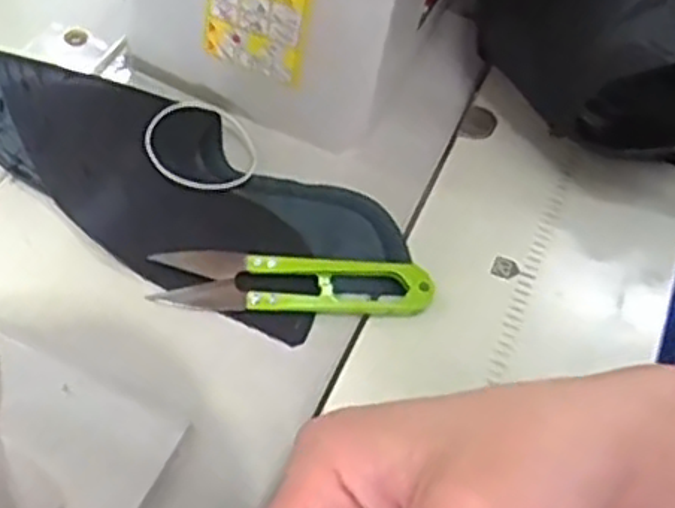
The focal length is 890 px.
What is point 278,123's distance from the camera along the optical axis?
0.44m

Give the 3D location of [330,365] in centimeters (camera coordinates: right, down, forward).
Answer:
(-0.3, 4.6, 37.6)

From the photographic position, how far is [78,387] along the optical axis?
33.9cm

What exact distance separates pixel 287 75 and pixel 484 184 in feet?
0.37

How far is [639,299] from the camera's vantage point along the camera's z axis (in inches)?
15.75

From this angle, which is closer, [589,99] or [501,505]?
[501,505]

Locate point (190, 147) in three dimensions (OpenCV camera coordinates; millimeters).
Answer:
(-70, -51, 422)

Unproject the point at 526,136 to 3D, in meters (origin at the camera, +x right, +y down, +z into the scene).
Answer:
(0.095, -0.060, 0.470)

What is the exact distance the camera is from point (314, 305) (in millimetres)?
382

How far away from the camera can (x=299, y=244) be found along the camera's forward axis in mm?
406

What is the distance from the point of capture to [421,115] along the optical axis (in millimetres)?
471

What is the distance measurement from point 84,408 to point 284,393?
0.264ft

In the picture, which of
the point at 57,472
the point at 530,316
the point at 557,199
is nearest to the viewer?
the point at 57,472

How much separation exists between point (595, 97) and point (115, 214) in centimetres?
22.4

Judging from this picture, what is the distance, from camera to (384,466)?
224 mm

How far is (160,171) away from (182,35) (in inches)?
2.66

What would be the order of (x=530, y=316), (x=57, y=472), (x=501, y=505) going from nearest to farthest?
1. (x=501, y=505)
2. (x=57, y=472)
3. (x=530, y=316)

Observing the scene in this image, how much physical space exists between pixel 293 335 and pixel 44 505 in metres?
0.12

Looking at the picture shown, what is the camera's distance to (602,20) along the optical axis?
0.44 meters

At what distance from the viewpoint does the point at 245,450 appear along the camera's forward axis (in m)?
0.34

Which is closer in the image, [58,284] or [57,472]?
[57,472]

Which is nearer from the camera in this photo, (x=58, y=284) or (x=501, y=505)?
(x=501, y=505)

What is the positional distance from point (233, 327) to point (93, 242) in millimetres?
74
